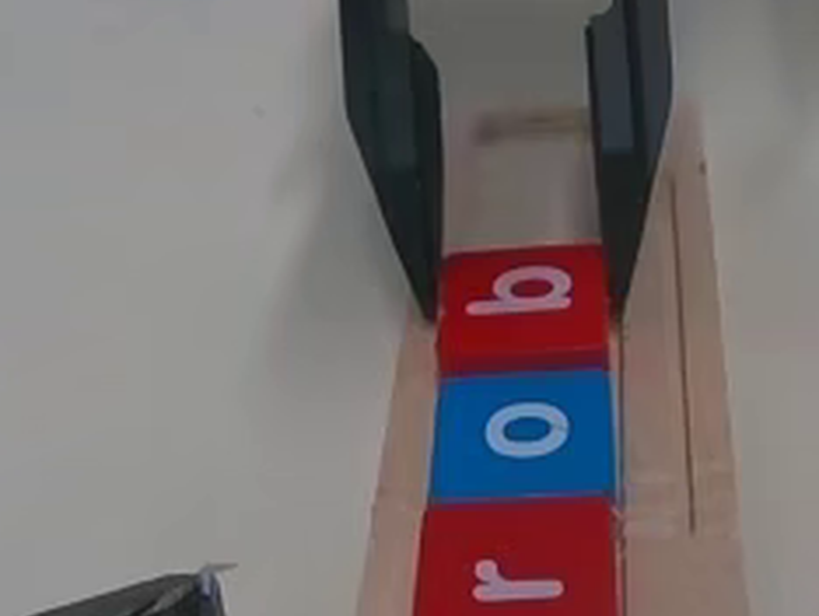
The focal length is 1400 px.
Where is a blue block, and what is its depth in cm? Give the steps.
Position in the image: (516, 432)
Edges: (435, 435), (614, 435)
Size in pixels = 614 - 435 = 179 px
Actual size ~ 3.1 cm
Depth = focal length * actual size / size in pixels = 1400 * 3.1 / 179 = 24.2 cm
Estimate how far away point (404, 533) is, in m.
0.232
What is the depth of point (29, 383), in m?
0.269
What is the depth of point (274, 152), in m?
0.319
